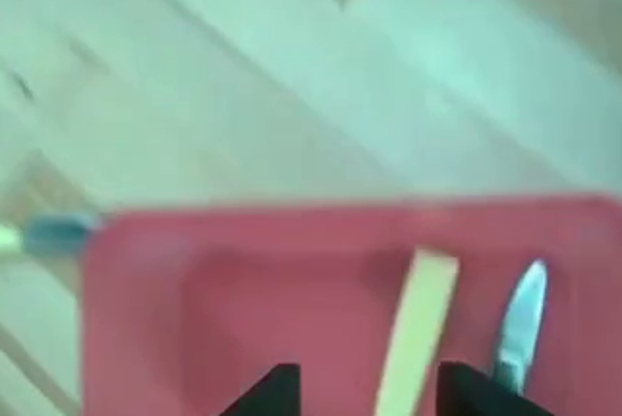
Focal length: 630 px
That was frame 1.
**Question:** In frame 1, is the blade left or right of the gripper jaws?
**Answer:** right

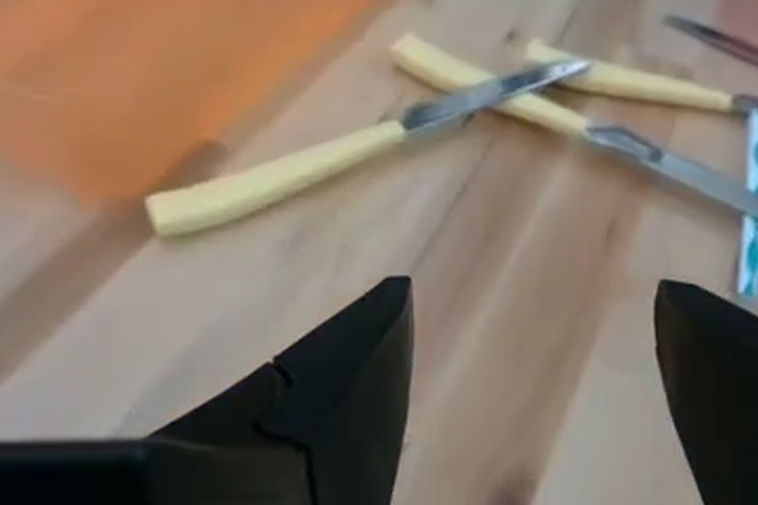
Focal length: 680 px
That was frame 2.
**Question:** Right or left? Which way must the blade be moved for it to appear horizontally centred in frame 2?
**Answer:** left

